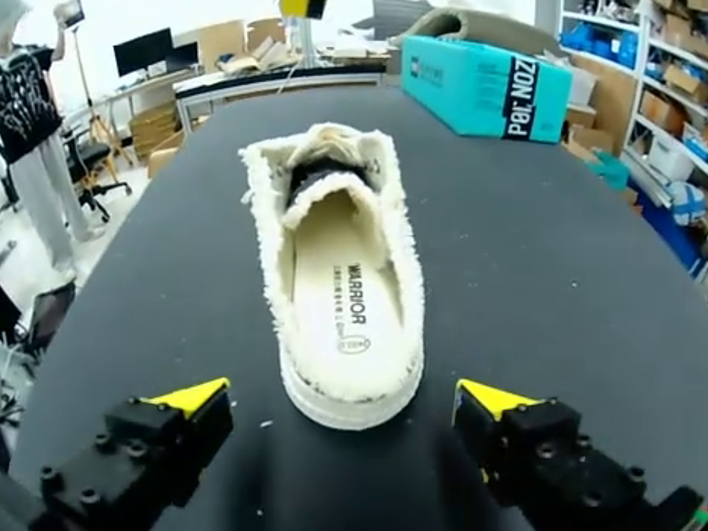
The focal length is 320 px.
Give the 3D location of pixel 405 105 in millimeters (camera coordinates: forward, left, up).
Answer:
(589, -109, 327)

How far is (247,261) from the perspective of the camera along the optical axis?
0.25 m

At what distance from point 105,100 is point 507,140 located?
3.10 m

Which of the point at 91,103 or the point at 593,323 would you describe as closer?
the point at 593,323

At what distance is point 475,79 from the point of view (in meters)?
0.39

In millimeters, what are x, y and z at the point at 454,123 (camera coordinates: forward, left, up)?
(466, -165, 230)

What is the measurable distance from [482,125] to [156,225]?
48.2 cm

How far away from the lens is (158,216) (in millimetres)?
307

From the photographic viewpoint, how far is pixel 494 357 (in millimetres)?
183

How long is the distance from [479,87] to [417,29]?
1820 mm

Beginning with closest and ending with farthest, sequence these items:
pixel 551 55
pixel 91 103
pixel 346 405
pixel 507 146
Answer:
pixel 346 405, pixel 507 146, pixel 551 55, pixel 91 103

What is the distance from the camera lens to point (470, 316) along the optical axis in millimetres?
207

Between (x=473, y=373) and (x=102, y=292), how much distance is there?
306 mm

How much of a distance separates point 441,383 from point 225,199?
283mm

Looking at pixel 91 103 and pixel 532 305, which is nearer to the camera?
pixel 532 305

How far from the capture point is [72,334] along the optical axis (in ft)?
0.61

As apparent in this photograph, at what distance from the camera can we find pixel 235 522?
11.0 cm

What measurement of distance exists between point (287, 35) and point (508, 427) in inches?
73.99

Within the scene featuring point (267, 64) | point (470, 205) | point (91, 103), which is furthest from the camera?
point (91, 103)

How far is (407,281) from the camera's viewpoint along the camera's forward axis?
0.519 feet

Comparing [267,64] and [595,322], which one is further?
[267,64]

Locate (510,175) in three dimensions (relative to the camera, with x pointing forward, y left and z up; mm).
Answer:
(365, -202, 115)

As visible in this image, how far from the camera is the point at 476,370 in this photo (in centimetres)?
17.6
